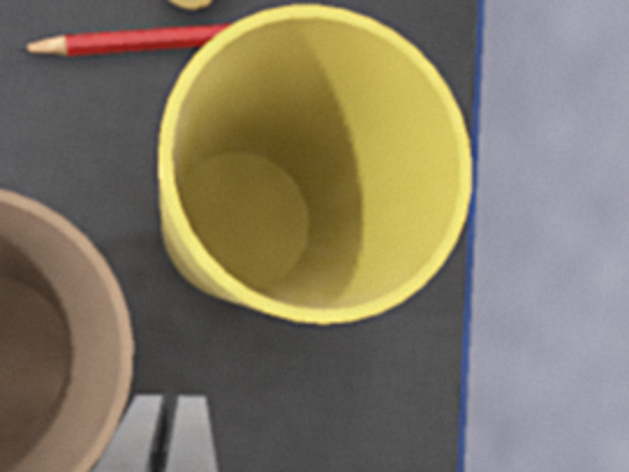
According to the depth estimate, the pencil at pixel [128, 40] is 0.318 meters from the camera.
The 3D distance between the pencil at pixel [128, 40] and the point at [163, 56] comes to 0.016 meters.
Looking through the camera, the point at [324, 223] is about 0.318 meters away.
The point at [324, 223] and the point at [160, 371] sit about 0.081 meters from each other.
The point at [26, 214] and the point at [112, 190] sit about 0.088 meters from each other.
